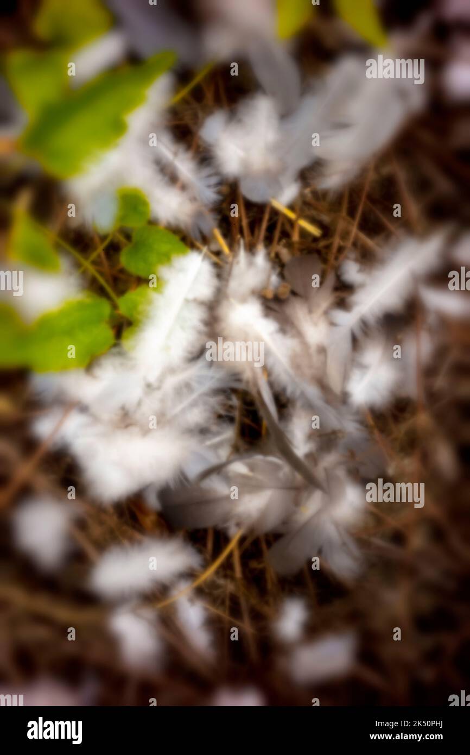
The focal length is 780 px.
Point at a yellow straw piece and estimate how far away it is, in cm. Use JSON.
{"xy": [294, 218], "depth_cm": 27.6}
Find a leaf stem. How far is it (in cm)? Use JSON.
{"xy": [81, 262], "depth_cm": 27.1}
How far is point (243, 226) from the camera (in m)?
0.274
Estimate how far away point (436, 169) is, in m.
0.277
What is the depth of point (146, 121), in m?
0.267
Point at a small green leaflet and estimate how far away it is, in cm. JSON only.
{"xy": [90, 118], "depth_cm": 22.8}
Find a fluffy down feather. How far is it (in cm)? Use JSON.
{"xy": [139, 567], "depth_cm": 27.5}
